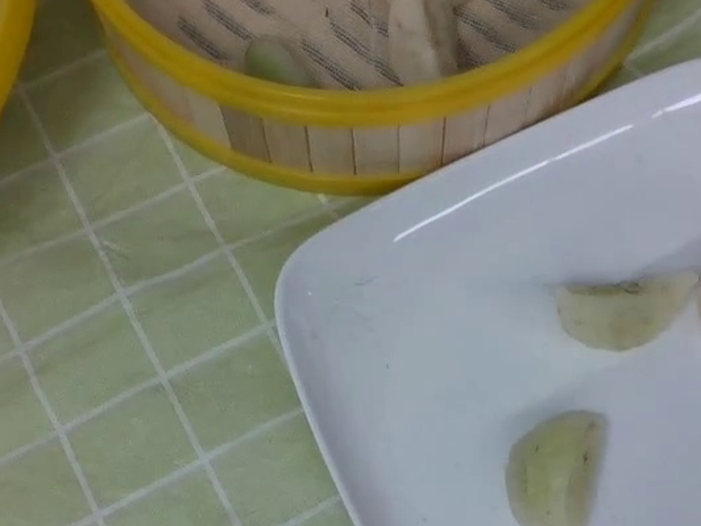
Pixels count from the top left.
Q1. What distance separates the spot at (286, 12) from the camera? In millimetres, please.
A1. The camera is 511 mm from the spot at (286, 12).

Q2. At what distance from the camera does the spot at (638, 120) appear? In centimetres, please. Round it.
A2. 50 cm.

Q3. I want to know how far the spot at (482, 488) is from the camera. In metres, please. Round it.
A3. Roughly 0.45 m.

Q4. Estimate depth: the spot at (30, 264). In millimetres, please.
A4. The camera is 503 mm from the spot at (30, 264).

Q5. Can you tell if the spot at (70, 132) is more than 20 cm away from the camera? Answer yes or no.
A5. yes

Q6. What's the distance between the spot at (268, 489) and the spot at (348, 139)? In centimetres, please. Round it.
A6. Around 14 cm.

